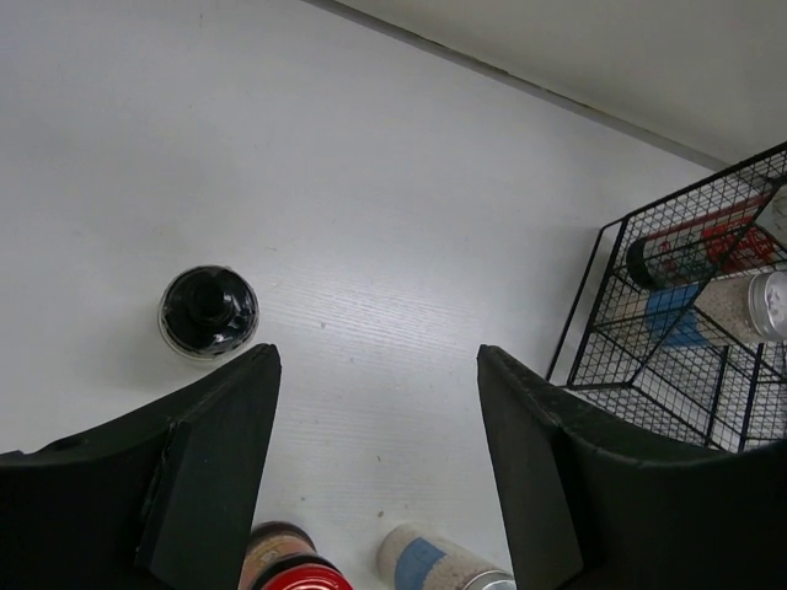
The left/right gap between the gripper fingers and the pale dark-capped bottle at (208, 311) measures 10.5cm left.
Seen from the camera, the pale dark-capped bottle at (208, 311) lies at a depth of 28.4cm.
